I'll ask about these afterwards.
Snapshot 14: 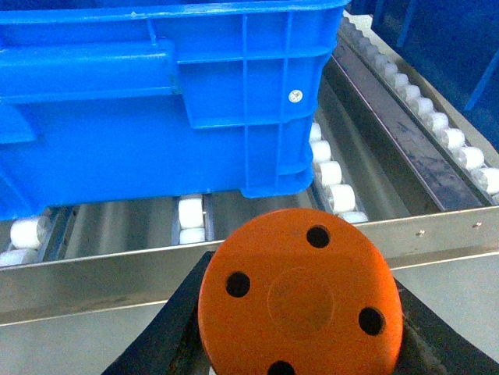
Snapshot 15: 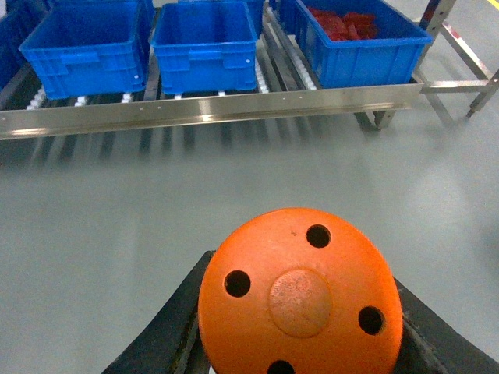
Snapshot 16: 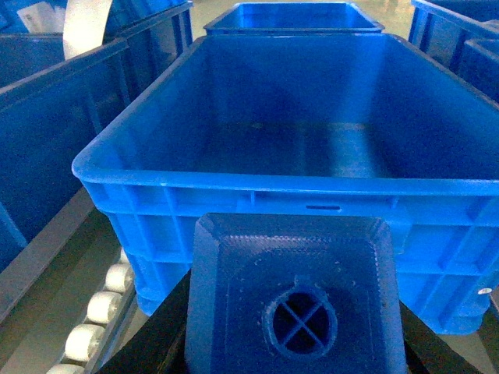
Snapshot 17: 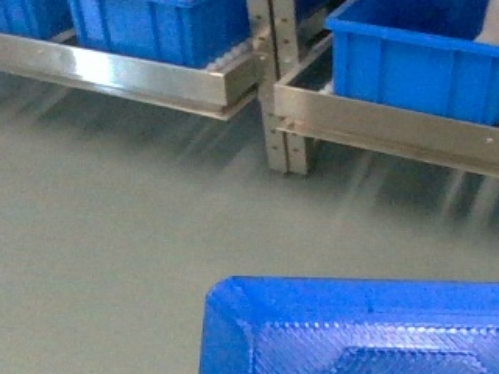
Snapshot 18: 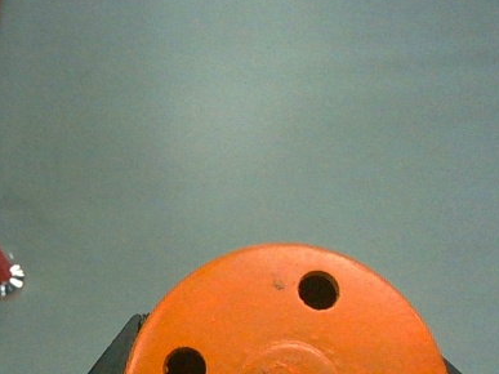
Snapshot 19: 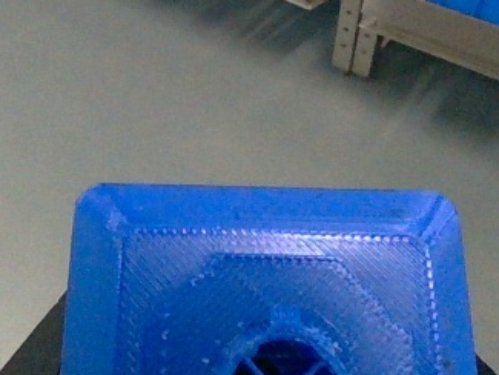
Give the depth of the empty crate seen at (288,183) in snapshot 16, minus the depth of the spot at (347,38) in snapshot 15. -102.3 cm
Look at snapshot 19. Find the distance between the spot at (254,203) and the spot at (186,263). 1.1 cm
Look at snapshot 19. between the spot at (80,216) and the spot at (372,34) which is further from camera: The spot at (372,34)
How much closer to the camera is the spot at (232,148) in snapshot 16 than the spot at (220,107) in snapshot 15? 49.8 cm
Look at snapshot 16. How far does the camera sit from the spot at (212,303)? 6.1 cm
